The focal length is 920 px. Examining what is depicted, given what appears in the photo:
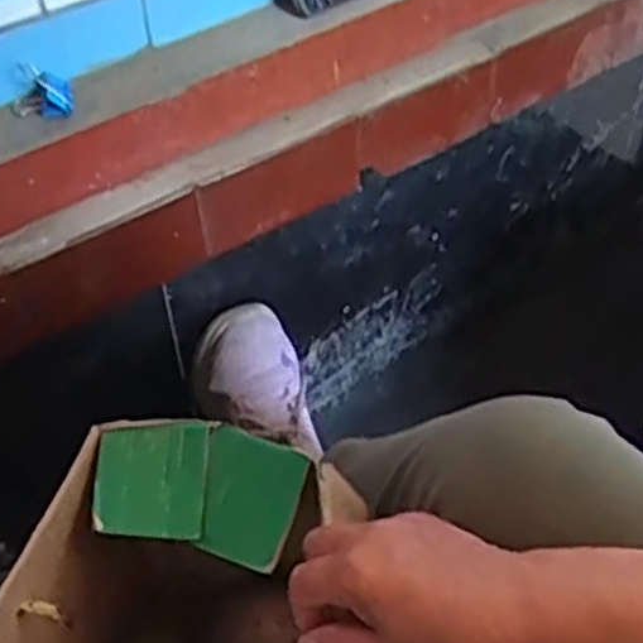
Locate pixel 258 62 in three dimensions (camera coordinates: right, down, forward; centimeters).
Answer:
(-4.5, -18.7, 65.7)

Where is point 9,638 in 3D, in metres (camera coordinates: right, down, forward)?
(-0.168, 0.170, 0.501)

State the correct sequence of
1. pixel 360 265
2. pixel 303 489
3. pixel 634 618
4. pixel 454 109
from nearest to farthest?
pixel 634 618 < pixel 303 489 < pixel 454 109 < pixel 360 265

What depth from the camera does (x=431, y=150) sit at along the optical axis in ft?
2.641

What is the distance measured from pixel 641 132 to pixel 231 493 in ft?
2.260

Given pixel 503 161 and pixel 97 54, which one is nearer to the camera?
pixel 97 54

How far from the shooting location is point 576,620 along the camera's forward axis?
1.282ft

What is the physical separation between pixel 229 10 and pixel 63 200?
0.601 ft

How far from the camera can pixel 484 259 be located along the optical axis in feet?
3.305

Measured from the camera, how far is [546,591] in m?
0.403

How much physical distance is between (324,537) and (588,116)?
0.631 metres

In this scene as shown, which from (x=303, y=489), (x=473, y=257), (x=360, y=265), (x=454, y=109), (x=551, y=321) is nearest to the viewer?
(x=303, y=489)

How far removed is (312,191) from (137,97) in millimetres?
173

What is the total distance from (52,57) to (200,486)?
11.91 inches

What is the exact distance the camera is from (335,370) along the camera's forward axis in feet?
3.155

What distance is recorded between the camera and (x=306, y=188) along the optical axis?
73.2 centimetres

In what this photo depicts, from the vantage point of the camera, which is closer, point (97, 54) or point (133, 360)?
point (97, 54)

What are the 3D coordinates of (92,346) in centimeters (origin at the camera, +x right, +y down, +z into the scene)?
(-19.8, 2.2, 79.7)

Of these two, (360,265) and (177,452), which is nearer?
(177,452)

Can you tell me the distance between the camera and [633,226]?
111.4 cm

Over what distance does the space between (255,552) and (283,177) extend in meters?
0.295

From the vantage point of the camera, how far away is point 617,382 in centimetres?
118.9

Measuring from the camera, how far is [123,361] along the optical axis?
2.651 ft
